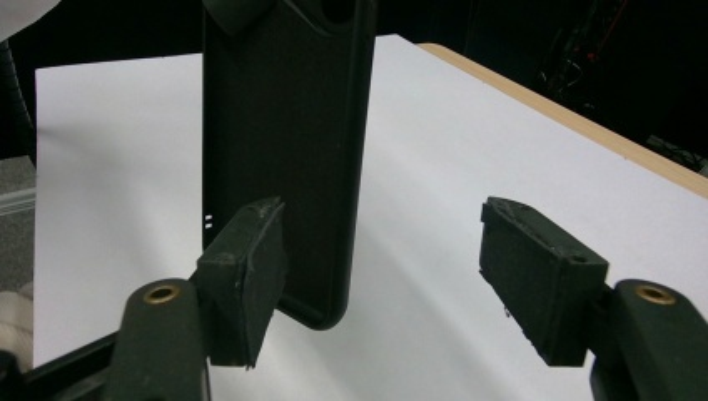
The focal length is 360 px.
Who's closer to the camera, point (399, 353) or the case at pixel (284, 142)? the case at pixel (284, 142)
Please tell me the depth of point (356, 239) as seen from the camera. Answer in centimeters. approx. 25.2 centimetres
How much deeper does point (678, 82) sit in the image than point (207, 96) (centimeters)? approx. 114.8 centimetres
